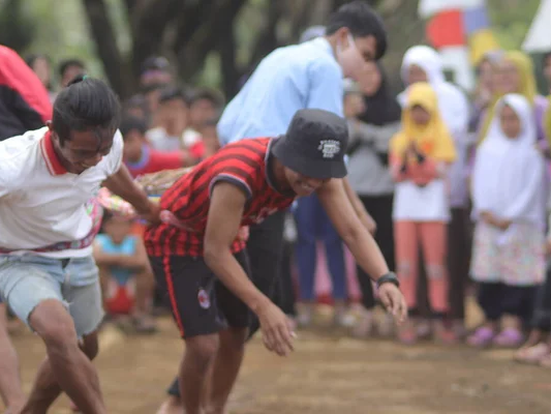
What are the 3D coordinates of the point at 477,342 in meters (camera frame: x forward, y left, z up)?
(15.74, -1.57, -1.05)

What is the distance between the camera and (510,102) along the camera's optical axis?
612 inches

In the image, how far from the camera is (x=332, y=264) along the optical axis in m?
17.4

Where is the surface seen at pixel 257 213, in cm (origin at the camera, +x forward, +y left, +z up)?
(874, 8, -3)

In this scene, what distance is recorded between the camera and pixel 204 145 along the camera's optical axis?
58.0 feet

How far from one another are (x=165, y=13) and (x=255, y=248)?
73.3 feet

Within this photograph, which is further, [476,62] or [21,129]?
[476,62]

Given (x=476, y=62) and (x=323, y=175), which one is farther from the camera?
(x=476, y=62)

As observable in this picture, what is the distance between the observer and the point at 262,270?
986 centimetres

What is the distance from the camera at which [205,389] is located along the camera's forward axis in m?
10.1

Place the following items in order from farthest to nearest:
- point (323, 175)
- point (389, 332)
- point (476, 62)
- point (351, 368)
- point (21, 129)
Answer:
point (476, 62), point (389, 332), point (351, 368), point (21, 129), point (323, 175)

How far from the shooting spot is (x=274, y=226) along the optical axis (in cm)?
1002

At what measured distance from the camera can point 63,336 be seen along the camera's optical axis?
7870 mm

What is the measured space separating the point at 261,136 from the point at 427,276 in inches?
274

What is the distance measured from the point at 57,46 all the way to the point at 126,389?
32675mm

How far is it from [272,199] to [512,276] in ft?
23.5

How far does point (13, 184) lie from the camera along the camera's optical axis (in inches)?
313

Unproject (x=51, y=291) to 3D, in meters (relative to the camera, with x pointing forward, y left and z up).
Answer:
(8.22, 0.91, -0.34)

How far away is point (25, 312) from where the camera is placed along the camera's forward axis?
26.3 feet

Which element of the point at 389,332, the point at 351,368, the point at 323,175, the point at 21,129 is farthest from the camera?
the point at 389,332

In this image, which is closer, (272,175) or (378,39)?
(272,175)

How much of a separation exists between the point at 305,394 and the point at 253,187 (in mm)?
3782

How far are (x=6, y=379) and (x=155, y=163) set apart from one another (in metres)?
7.64
